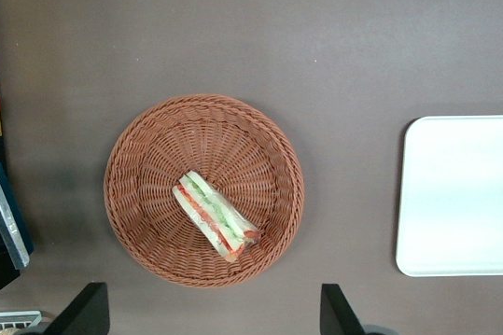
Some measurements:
The real-world width of the basket is close to 29.3 centimetres.
The basket lies at roughly 55.1 centimetres from the camera.
